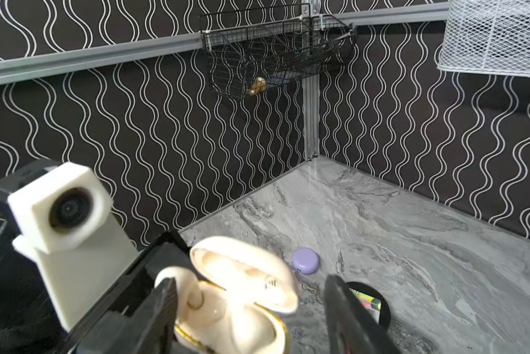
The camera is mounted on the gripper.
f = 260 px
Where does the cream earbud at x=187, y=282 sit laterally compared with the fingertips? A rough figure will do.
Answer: Left by 0.03 m
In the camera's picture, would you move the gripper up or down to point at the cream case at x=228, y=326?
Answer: Down
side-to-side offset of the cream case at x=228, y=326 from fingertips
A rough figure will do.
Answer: Left by 0.01 m
